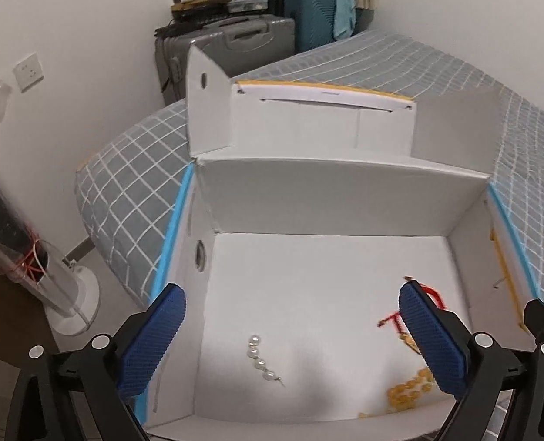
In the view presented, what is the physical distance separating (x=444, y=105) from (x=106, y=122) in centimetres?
96.6

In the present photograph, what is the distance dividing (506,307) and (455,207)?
14.3cm

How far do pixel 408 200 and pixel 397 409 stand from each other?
0.766 ft

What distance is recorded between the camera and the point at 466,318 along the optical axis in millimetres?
254

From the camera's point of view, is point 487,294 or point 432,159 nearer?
point 487,294

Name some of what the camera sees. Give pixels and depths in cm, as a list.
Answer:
- white cardboard box (337, 190): 27.0 cm

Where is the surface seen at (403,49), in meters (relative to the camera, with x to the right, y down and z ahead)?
(0.525, -0.703, 0.836)

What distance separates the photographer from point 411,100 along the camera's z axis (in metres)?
0.423

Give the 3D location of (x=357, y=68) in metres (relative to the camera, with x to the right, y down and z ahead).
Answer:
(0.270, -0.494, 0.735)

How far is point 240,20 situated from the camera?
69.6 cm

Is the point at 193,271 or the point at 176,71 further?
the point at 176,71

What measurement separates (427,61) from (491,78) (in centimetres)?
31.8

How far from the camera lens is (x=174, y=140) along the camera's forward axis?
1.479 feet

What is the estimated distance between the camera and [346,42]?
85.7 cm

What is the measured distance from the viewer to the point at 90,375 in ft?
0.172

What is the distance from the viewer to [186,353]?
0.212 m

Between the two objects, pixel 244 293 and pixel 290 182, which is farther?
pixel 244 293

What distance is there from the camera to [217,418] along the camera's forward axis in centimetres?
20.7
